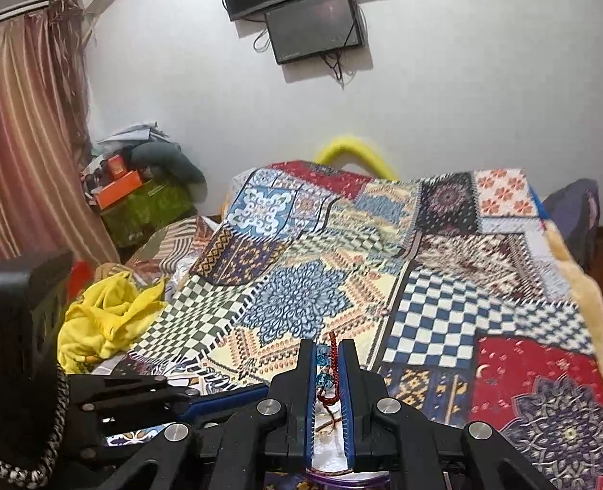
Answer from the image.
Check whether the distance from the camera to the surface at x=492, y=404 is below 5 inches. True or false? False.
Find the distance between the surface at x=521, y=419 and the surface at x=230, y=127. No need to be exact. ~64 inches.
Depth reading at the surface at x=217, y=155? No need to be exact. ~63 inches.
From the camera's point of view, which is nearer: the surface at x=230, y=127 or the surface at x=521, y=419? The surface at x=521, y=419.
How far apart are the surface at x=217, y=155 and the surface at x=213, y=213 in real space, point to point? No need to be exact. ~16 inches.
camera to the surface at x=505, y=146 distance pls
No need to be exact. ~40 inches.
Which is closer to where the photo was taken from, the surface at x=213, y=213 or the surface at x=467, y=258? The surface at x=467, y=258.
